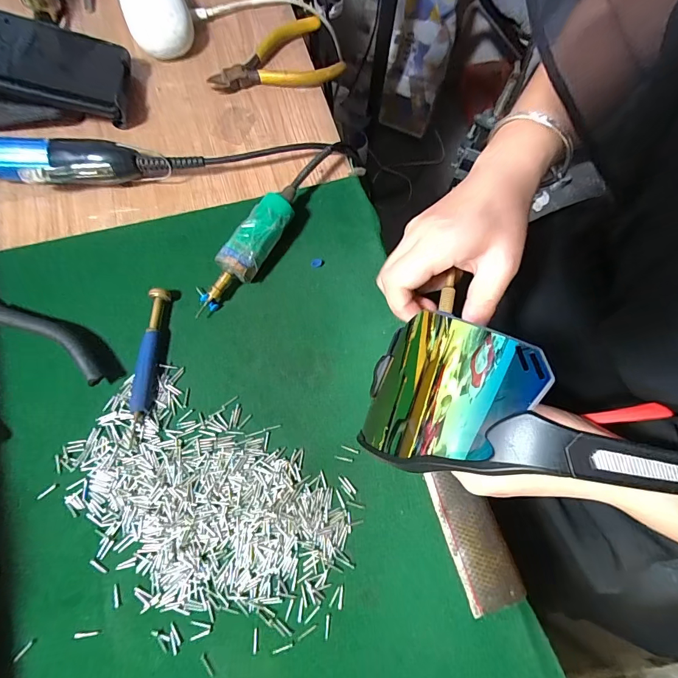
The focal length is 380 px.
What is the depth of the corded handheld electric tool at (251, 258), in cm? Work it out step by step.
Edge pixels: (285, 188), (199, 316)
Physical size across the line of sight ≈ 11.3 cm
Size in the image = √((285 - 199)² + (316 - 188)²) = 154 px
Depth = focal length × physical size / size in the image = 380 × 11.3 / 154 = 27.9 cm
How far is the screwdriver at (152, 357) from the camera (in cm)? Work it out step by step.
Edge pixels: (160, 287), (131, 447)
Physical size across the line of sight ≈ 11.1 cm
Size in the image = √((160 - 131)² + (447 - 287)²) = 163 px
Depth = focal length × physical size / size in the image = 380 × 11.1 / 163 = 25.9 cm
